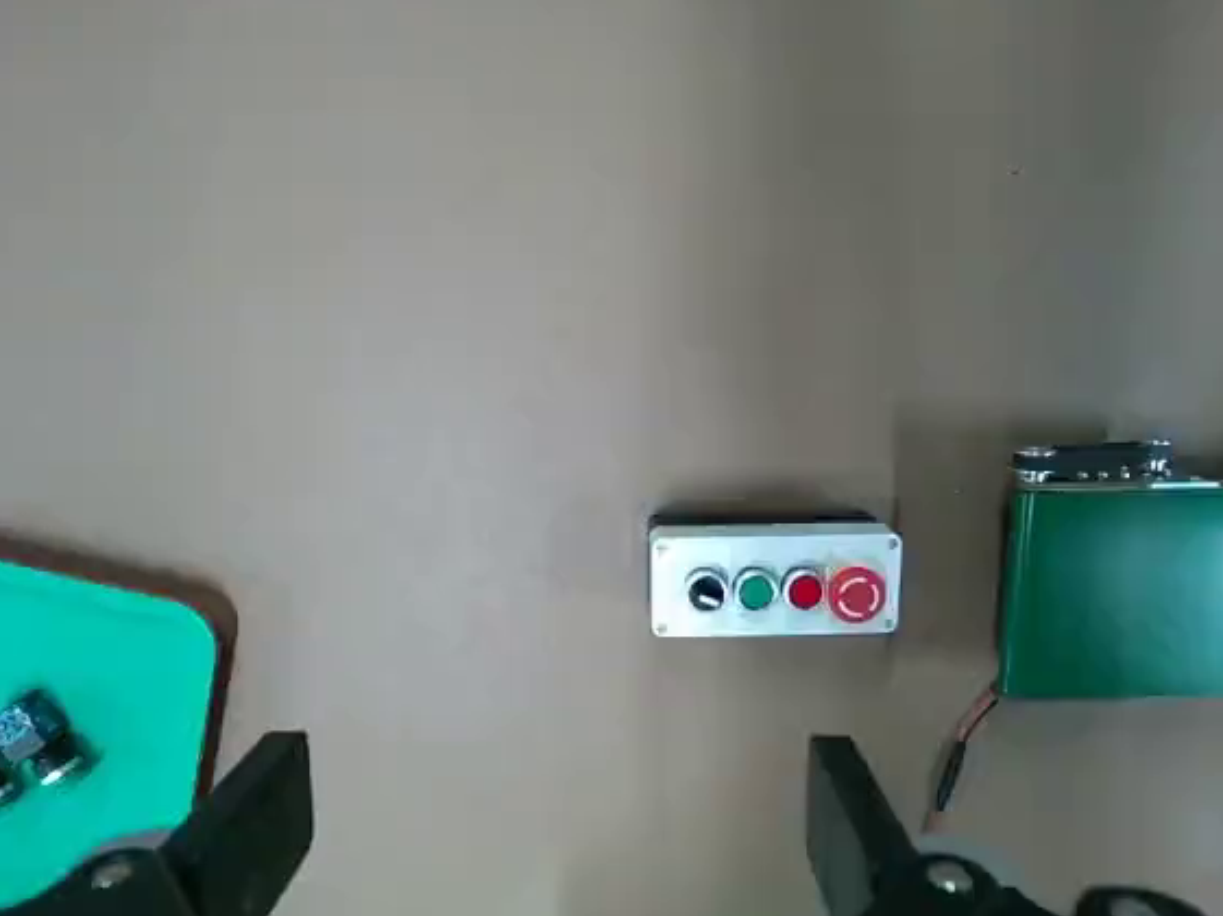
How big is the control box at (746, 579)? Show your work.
Real size ≈ 16.9 cm
Opposite edges: (650, 579), (899, 579)
Apparent size = 899 - 650 = 249 px
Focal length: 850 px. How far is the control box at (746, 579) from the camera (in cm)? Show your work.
Distance = focal length × real size / apparent size = 850 × 16.9 / 249 = 57.7 cm
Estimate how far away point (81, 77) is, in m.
0.58
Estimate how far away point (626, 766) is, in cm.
67.8
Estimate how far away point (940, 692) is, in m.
0.66
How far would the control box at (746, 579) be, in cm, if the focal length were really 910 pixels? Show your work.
Distance = focal length × real size / apparent size = 910 × 16.9 / 249 = 61.8 cm
